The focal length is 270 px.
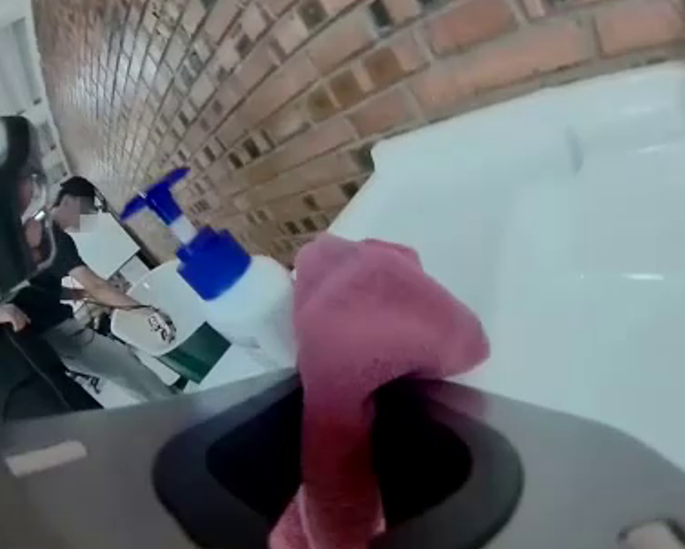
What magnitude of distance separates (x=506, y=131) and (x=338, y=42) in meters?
0.27

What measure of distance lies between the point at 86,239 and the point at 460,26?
11.399 ft

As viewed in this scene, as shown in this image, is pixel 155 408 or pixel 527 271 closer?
pixel 155 408

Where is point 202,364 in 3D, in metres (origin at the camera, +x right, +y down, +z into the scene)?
(-0.627, 0.420, 1.159)

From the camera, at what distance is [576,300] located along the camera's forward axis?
15.7cm

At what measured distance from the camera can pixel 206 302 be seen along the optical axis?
0.380 ft

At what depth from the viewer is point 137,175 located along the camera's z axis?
119.2 centimetres

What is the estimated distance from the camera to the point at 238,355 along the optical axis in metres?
0.24

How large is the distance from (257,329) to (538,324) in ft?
0.59

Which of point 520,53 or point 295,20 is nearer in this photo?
point 520,53

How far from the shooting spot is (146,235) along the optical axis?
2.14 metres

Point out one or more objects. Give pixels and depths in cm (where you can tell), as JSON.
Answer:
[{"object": "cloth", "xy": [355, 324]}, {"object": "dispenser", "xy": [231, 288], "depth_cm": 11.3}]

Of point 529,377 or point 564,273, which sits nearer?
point 529,377

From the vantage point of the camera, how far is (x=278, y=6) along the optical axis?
0.973 ft

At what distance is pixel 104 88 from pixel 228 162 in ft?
2.54

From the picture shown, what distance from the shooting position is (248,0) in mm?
303

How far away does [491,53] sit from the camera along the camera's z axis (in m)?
0.24

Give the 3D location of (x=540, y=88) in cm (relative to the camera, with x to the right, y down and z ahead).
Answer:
(24.1, -21.5, 23.9)
